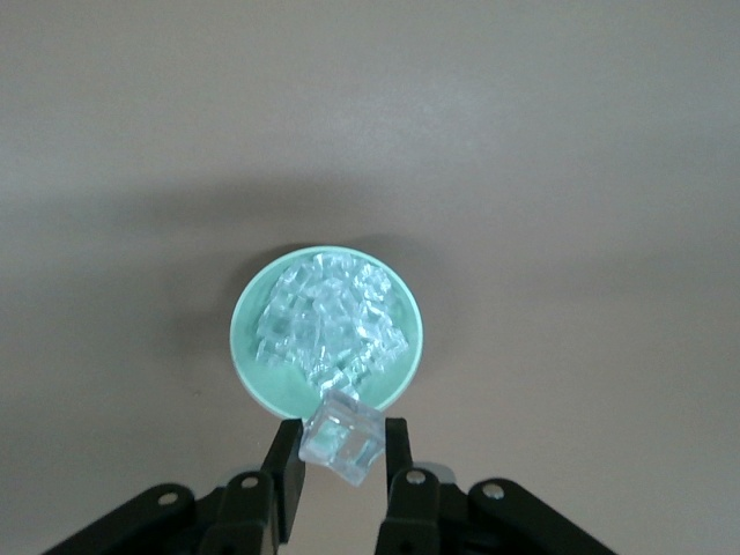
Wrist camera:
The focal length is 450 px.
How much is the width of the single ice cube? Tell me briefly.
Approximately 3.0cm.
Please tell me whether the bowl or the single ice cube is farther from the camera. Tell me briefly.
The bowl sits farther back.
